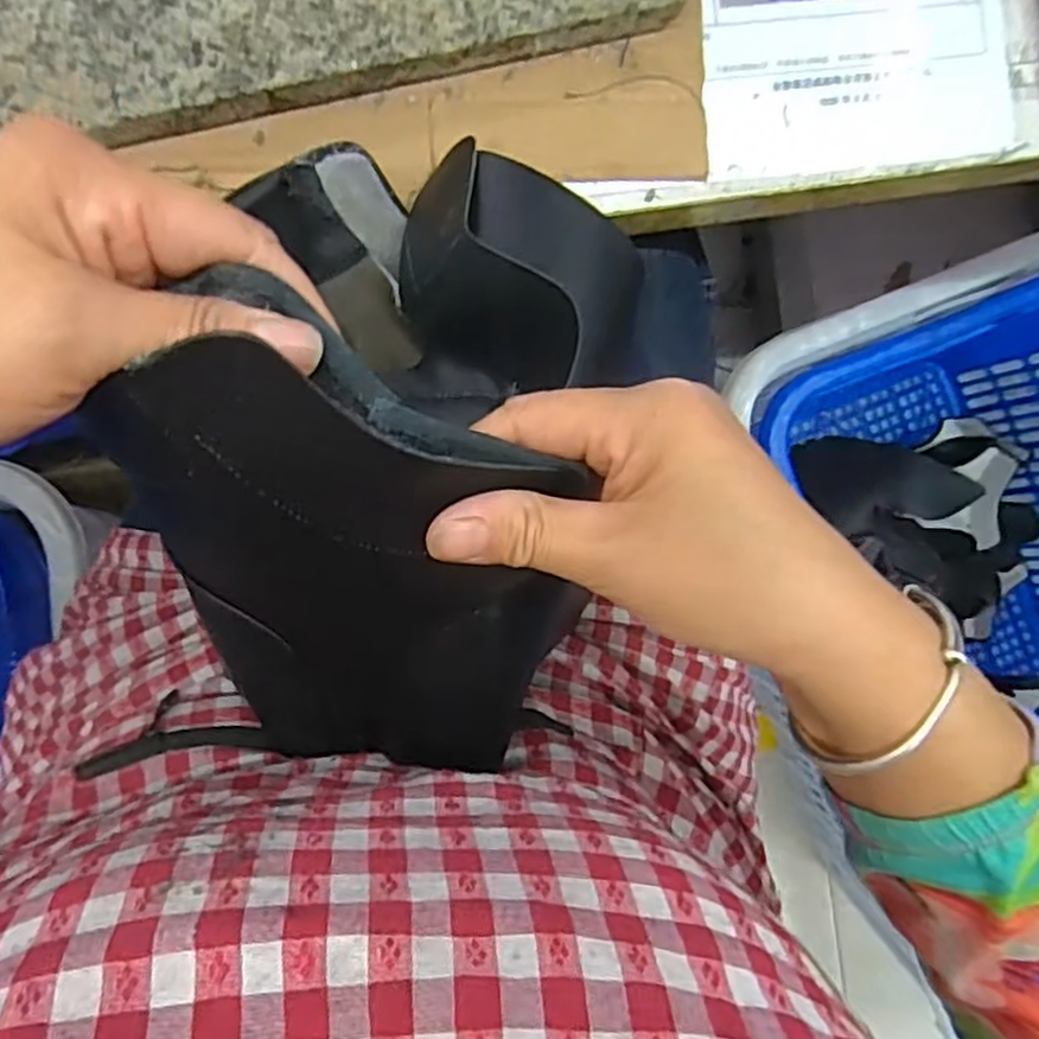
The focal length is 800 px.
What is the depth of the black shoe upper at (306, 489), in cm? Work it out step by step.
Edges: (88, 393), (534, 671)
Physical size ≈ 17.8 cm
Apparent size = √((534 - 88)² + (671 - 393)²) = 526 px
Depth = focal length · physical size / apparent size = 800 · 17.8 / 526 = 27.1 cm
